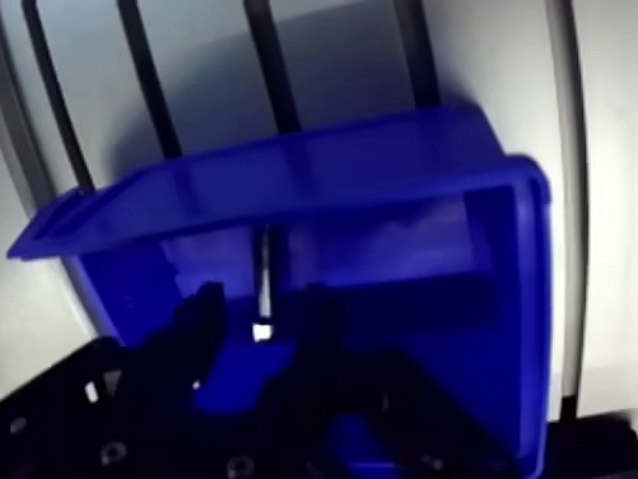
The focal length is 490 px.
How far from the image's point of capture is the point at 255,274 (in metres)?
0.192

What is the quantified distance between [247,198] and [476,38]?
0.301 ft

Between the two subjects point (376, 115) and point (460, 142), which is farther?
point (376, 115)

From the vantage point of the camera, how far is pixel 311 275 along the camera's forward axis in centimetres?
19.7

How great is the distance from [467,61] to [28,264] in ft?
0.729

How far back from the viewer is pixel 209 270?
0.673ft

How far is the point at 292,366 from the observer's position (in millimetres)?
116

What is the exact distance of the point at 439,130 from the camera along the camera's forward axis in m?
0.133

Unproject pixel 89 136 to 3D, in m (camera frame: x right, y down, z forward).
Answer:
(-0.099, -0.044, 0.190)

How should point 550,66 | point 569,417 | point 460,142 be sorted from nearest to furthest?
1. point 460,142
2. point 550,66
3. point 569,417

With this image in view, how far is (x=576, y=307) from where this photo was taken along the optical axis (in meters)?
0.187

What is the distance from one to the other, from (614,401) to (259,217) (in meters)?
0.203

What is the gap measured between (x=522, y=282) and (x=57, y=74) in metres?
0.193

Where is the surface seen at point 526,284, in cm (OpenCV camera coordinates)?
(4.6, 1.0, 10.2)

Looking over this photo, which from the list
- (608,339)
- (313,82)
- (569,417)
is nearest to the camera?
(313,82)

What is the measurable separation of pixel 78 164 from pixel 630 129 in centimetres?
22.7

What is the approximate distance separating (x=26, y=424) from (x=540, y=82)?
0.183 meters

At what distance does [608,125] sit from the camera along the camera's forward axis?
0.146 meters

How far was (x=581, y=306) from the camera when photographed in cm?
18.6

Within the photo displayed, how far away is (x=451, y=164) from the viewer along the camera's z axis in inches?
4.04

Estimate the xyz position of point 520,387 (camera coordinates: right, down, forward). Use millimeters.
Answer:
(55, 41, 122)

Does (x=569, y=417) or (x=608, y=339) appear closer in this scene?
(x=608, y=339)

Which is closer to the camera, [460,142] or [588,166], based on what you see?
[460,142]
